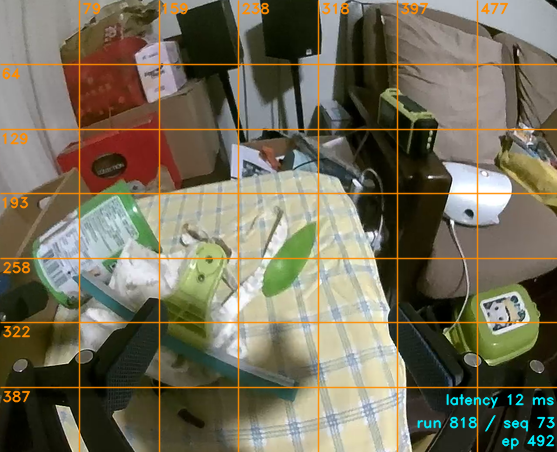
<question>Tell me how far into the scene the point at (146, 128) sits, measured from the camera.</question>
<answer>about 22.0 in</answer>
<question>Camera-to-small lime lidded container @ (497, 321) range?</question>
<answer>about 17.5 in</answer>
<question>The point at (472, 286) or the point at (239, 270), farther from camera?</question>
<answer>the point at (472, 286)</answer>
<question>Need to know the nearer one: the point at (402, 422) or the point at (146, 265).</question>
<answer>the point at (402, 422)</answer>
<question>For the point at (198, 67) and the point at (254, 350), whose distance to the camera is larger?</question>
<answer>the point at (198, 67)</answer>
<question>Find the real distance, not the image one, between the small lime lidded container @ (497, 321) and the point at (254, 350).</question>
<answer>about 23.7 in</answer>
